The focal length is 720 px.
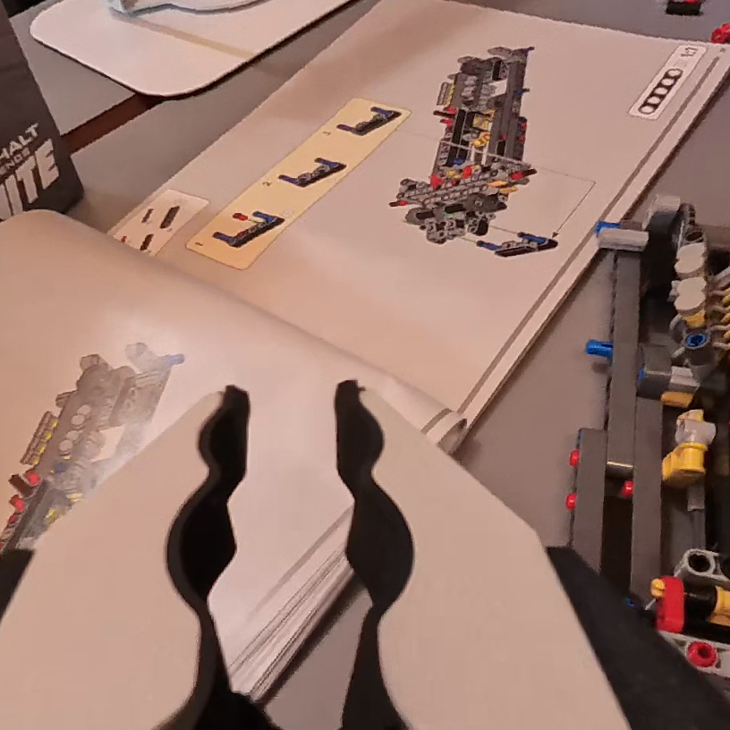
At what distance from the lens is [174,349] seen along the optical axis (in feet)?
0.837

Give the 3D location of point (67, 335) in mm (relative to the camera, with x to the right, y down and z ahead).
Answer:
(-110, -9, 259)

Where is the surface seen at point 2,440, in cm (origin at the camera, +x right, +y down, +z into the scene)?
(-12.9, 2.8, 24.2)

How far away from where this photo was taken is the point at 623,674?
0.076 m

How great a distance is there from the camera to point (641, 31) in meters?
0.417

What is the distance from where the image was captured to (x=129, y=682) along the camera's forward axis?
0.070m

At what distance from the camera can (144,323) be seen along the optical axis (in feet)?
0.854

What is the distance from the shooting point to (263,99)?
406 mm

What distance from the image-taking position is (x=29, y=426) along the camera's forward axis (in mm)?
244

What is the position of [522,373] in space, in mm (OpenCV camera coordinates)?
(54, 6, 265)

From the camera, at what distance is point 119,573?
85 millimetres

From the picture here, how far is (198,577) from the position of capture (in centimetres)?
8.6
